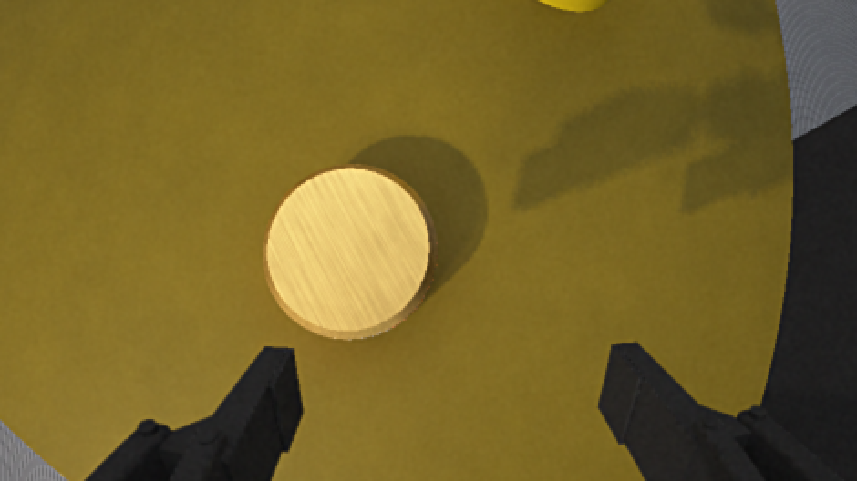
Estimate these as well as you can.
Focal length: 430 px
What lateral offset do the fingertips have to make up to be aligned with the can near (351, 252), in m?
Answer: 0.04 m left
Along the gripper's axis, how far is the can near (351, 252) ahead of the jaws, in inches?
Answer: 3 in
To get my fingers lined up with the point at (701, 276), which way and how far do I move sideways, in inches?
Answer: 7 in right
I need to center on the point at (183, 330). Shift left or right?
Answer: left
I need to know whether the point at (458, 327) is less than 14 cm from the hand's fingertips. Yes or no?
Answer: yes
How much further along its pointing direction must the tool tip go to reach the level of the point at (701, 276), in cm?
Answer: 11 cm
